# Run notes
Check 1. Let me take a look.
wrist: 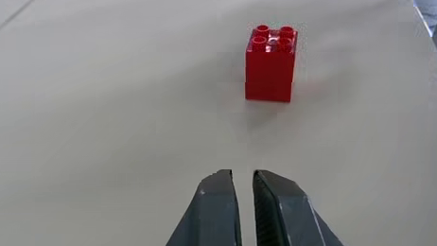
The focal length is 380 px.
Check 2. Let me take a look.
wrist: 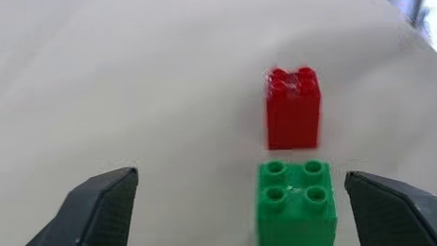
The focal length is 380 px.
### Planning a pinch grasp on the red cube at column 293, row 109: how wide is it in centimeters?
3.3 centimeters

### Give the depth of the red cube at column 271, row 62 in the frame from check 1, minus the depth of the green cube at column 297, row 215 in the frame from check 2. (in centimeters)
9.2 centimeters

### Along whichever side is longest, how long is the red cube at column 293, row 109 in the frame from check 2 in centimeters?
5.0 centimeters

